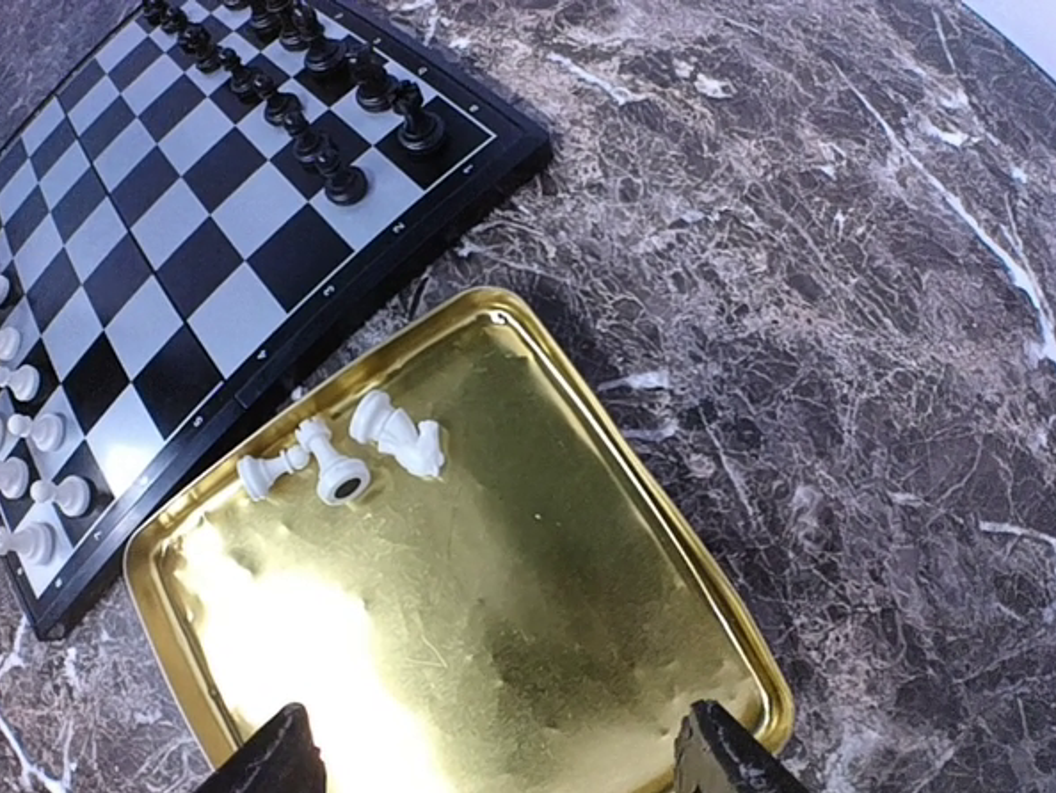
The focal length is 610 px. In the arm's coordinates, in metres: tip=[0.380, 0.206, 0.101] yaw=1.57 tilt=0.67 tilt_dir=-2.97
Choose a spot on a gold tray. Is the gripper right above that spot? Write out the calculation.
Gold tray: pixel (496, 632)
Going straight down, the gripper lands at: (539, 657)
Offset right in the picture ≈ -0.013 m
Offset up in the picture ≈ 0.008 m
Picture right, in the arm's axes = (cos(yaw), sin(yaw)) = (cos(1.57), sin(1.57)) = (0.001, 1.000)
Picture up, in the arm's axes = (-sin(yaw), cos(yaw)) = (-1.000, 0.001)
Move = offset right × picture right + offset up × picture up = -0.013 × (0.001, 1.000) + 0.008 × (-1.000, 0.001) = (-0.008, -0.013) m
Goal = tip + move = (0.380, 0.206) + (-0.008, -0.013) = (0.372, 0.193) m
Length of the move = √((-0.008)² + (-0.013)²) = 0.015 m
Lined up (within 0.02 m)? 0.015 < 0.02, so yes
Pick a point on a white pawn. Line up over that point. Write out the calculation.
White pawn: pixel (22, 381)
Going straight down, the gripper lands at: (539, 657)
Offset right in the picture ≈ -0.217 m
Offset up in the picture ≈ 0.096 m
Picture right, in the arm's axes = (cos(yaw), sin(yaw)) = (cos(1.57), sin(1.57)) = (0.001, 1.000)
Picture up, in the arm's axes = (-sin(yaw), cos(yaw)) = (-1.000, 0.001)
Move = offset right × picture right + offset up × picture up = -0.217 × (0.001, 1.000) + 0.096 × (-1.000, 0.001) = (-0.096, -0.217) m
Goal = tip + move = (0.380, 0.206) + (-0.096, -0.217) = (0.284, -0.011) m
Length of the move = √((-0.096)² + (-0.217)²) = 0.237 m
Already lined up (within 0.02 m)? 0.237 ≥ 0.02, so no
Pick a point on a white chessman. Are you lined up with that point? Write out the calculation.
White chessman: pixel (381, 425)
Going straight down, the gripper lands at: (539, 657)
Offset right in the picture ≈ -0.047 m
Offset up in the picture ≈ 0.071 m
Picture right, in the arm's axes = (cos(yaw), sin(yaw)) = (cos(1.57), sin(1.57)) = (0.001, 1.000)
Picture up, in the arm's axes = (-sin(yaw), cos(yaw)) = (-1.000, 0.001)
Move = offset right × picture right + offset up × picture up = -0.047 × (0.001, 1.000) + 0.071 × (-1.000, 0.001) = (-0.071, -0.047) m
Goal = tip + move = (0.380, 0.206) + (-0.071, -0.047) = (0.309, 0.159) m
Length of the move = √((-0.071)² + (-0.047)²) = 0.085 m
Lined up (within 0.02 m)? 0.085 ≥ 0.02, so no
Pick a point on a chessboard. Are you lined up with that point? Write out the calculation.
Chessboard: pixel (191, 240)
Going straight down, the gripper lands at: (539, 657)
Offset right in the picture ≈ -0.131 m
Offset up in the picture ≈ 0.148 m
Picture right, in the arm's axes = (cos(yaw), sin(yaw)) = (cos(1.57), sin(1.57)) = (0.001, 1.000)
Picture up, in the arm's axes = (-sin(yaw), cos(yaw)) = (-1.000, 0.001)
Move = offset right × picture right + offset up × picture up = -0.131 × (0.001, 1.000) + 0.148 × (-1.000, 0.001) = (-0.148, -0.131) m
Goal = tip + move = (0.380, 0.206) + (-0.148, -0.131) = (0.232, 0.075) m
Length of the move = √((-0.148)² + (-0.131)²) = 0.198 m
Lined up (within 0.02 m)? 0.198 ≥ 0.02, so no
